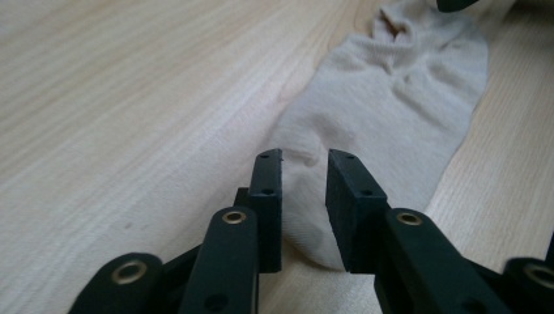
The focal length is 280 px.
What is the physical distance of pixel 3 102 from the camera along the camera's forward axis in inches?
4.92

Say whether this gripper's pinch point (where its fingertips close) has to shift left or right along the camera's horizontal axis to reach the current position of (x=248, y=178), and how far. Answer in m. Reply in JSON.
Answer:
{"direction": "left", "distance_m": 0.022}

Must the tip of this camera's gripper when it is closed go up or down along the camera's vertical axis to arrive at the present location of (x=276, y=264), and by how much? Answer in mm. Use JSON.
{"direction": "down", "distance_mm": 22}

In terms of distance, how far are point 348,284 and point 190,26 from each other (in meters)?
0.152

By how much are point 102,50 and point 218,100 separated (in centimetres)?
6.6

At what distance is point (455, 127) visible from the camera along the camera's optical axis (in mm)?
148

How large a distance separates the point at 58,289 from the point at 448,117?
0.187 metres

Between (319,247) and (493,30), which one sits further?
(493,30)

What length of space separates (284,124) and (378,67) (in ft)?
0.225

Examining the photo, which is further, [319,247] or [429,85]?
[429,85]

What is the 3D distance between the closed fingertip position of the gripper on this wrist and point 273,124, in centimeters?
3.6

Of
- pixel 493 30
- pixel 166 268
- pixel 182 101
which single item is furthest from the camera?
pixel 493 30

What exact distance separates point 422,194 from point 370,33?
106 mm

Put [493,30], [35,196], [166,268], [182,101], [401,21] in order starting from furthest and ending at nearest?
[493,30] > [401,21] > [182,101] > [35,196] > [166,268]

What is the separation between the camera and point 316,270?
0.112 m

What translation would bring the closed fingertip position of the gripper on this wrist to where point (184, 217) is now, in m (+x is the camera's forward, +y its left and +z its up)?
(0.001, 0.047, -0.017)

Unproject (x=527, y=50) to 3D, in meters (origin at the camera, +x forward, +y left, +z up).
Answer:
(0.188, -0.167, 0.071)

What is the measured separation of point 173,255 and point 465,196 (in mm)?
133

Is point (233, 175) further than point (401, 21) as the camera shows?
No

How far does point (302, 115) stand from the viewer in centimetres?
12.9

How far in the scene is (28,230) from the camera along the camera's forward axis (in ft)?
0.345

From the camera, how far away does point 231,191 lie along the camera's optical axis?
0.400ft

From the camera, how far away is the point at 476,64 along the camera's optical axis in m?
0.174

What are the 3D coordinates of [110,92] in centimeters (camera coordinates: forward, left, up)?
(13.4, 7.9, 3.1)

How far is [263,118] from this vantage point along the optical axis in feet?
0.457

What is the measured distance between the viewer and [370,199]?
7.2 centimetres

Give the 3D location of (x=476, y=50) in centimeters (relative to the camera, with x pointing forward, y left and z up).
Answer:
(18.0, -12.7, 6.8)
